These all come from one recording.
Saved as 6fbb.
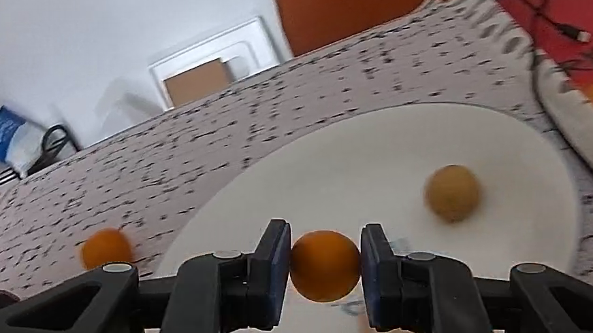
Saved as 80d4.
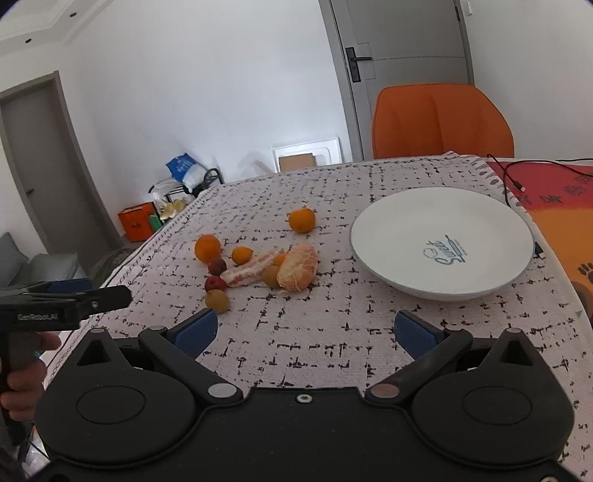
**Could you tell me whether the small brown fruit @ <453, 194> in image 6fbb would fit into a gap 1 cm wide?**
no

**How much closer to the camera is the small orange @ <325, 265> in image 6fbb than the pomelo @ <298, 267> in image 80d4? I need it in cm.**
17.0 cm

